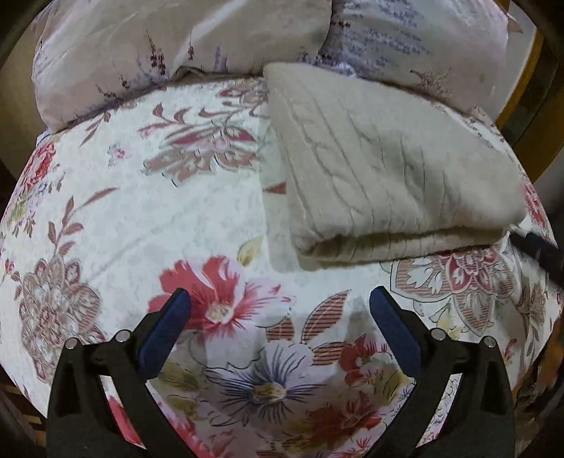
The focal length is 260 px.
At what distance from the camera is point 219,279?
0.495 feet

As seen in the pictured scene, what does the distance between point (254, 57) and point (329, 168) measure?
9.29 inches

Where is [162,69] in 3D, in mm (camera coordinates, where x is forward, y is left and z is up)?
(244, 166, 226)

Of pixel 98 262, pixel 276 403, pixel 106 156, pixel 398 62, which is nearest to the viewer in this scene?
pixel 276 403

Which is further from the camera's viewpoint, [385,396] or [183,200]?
[183,200]

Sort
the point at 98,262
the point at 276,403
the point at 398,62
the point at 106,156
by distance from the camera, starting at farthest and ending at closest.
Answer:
the point at 398,62 → the point at 106,156 → the point at 98,262 → the point at 276,403

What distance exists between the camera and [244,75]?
289 millimetres

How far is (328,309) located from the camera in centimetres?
14.4

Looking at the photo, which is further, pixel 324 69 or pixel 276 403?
pixel 324 69

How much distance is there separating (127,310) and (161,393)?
60 mm

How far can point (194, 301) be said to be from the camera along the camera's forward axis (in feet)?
0.466

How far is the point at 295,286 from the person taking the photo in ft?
0.495

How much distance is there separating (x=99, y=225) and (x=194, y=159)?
105 mm

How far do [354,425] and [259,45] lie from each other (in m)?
0.390

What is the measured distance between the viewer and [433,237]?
154mm

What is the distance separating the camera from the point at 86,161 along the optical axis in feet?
0.671

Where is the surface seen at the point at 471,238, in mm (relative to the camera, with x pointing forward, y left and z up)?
(161, -159, -3)

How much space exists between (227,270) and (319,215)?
0.069 metres

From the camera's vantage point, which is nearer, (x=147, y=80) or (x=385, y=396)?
(x=385, y=396)

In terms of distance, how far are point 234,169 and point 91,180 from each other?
0.528ft

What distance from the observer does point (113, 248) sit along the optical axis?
0.157m

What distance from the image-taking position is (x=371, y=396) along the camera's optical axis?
0.383 feet

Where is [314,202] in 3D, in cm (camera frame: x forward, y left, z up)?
(13.2, -1.7, 1.7)
